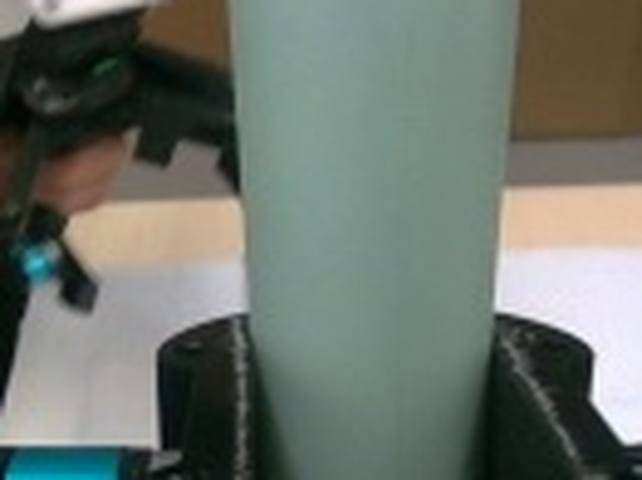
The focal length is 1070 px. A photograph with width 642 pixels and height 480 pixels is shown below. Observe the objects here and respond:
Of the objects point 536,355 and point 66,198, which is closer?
point 536,355

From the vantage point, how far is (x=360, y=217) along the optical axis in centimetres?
8.7

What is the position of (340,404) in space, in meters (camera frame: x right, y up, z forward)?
(0.002, -0.014, 0.091)

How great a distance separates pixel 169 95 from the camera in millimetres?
481

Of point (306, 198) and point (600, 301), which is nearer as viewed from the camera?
point (306, 198)

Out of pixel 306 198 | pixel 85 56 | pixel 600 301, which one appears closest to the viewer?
pixel 306 198

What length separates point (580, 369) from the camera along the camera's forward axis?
0.097 meters

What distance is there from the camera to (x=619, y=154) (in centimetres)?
204.5

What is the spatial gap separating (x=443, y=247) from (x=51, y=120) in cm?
39.4

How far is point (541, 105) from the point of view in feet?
6.817

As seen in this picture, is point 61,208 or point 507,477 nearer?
point 507,477

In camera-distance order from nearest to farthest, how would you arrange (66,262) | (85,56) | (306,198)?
(306,198), (66,262), (85,56)

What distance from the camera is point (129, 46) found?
1.553ft

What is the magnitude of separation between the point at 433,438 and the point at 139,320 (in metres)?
0.504

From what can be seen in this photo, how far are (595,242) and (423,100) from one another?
23.51 inches

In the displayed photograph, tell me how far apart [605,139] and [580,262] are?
5.094 feet

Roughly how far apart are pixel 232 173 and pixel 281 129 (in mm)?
411

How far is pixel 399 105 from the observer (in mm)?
85

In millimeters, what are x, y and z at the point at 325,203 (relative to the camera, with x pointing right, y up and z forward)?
(0, 3, 88)

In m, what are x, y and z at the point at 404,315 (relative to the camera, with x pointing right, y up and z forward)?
(0.007, -0.007, 0.089)

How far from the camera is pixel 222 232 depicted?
2.196 feet

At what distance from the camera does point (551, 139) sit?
2.114m
